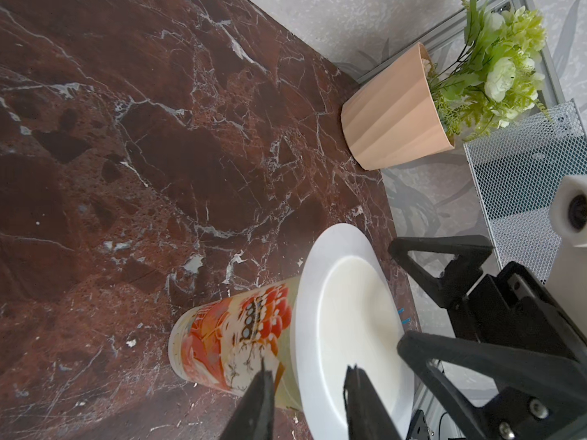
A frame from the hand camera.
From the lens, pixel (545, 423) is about 119 mm away.
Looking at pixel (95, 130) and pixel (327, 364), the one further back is pixel (95, 130).
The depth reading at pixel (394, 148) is 546 mm.
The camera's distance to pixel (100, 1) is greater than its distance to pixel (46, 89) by 49 mm.
